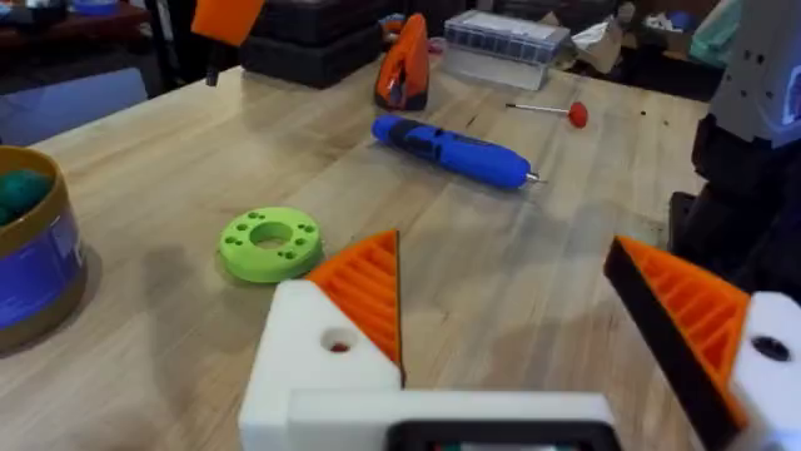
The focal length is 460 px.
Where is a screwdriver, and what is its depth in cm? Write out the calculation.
Position in the image: (468, 155)
Opposite edges: (373, 124), (540, 180)
Span in the image = √((540 - 373)² + (180 - 124)²) = 176 px
True span ≈ 22.0 cm
Distance = focal length · true span / span in the image = 460 · 22.0 / 176 = 57.5 cm
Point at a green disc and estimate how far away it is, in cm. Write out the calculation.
Position in the image: (270, 244)
Opposite edges: (219, 251), (320, 239)
Span in the image = √((320 - 219)² + (251 - 239)²) = 102 px
True span ≈ 8.5 cm
Distance = focal length · true span / span in the image = 460 · 8.5 / 102 = 38.3 cm
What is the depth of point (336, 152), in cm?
57.8
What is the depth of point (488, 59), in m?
0.808
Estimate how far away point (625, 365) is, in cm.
35.0
